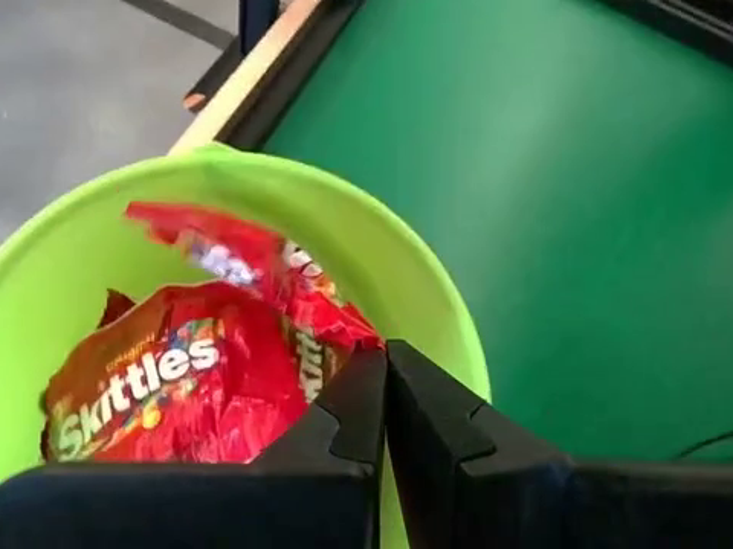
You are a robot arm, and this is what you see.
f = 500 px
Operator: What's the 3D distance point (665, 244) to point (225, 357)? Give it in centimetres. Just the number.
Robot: 31.4
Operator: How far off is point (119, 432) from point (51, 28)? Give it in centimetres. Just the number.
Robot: 158.7
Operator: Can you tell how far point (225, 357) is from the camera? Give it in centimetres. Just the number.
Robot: 13.7
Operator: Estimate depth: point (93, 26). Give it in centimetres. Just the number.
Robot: 133.5
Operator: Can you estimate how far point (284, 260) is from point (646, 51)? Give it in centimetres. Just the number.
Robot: 41.4
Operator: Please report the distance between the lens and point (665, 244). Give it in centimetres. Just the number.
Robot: 33.7
